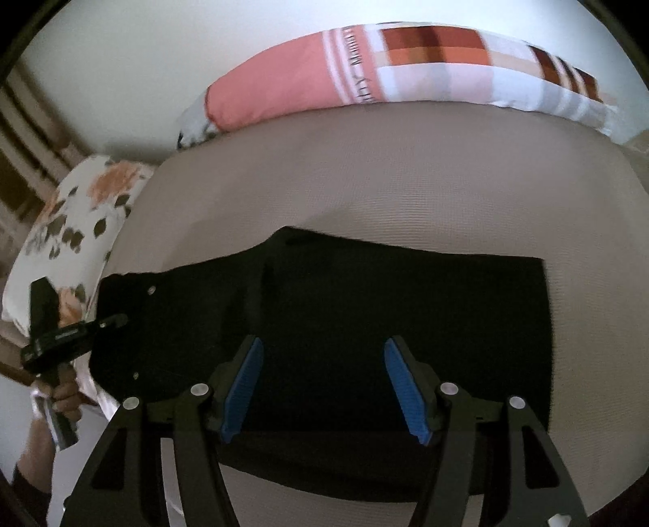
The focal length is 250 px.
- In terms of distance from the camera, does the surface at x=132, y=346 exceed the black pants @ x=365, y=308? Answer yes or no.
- yes
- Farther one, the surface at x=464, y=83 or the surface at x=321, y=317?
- the surface at x=464, y=83
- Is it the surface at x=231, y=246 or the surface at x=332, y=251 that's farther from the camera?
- the surface at x=231, y=246
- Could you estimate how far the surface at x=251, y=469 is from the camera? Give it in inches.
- ~5.8 inches
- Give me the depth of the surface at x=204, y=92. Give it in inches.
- ~16.2 inches
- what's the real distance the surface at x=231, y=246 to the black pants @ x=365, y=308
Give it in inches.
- ~7.5 inches
